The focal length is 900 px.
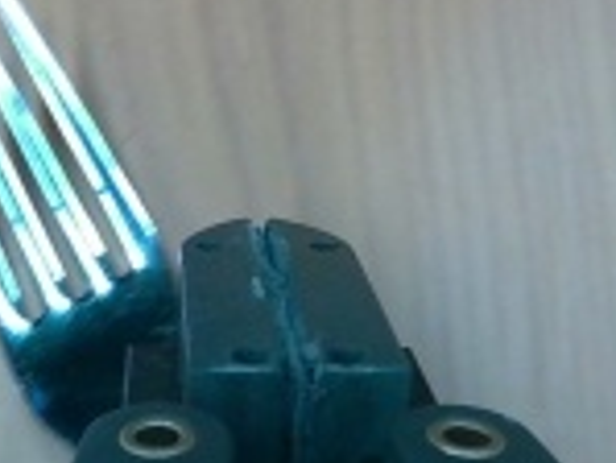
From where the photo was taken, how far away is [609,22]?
0.405ft

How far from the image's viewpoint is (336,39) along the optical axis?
12.7 cm

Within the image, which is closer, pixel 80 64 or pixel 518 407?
pixel 518 407

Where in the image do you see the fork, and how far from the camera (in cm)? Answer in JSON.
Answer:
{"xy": [14, 105], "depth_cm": 12.8}

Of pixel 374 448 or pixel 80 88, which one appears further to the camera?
pixel 80 88

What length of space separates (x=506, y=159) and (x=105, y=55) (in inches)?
2.27

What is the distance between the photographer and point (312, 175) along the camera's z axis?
0.394 ft

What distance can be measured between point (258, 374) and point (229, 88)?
5.7 cm

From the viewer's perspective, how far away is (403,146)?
0.395 ft

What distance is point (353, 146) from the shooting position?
121 millimetres

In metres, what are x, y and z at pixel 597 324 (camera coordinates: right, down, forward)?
(0.033, 0.011, 0.109)

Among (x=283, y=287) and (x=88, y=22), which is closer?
(x=283, y=287)

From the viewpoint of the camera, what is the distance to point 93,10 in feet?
0.44

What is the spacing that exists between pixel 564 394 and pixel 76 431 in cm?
5.8

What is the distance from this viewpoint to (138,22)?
0.13 m

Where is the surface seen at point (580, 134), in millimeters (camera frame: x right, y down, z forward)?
(33, -12, 118)

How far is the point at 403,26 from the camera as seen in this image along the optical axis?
127 millimetres

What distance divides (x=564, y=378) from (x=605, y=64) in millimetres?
41
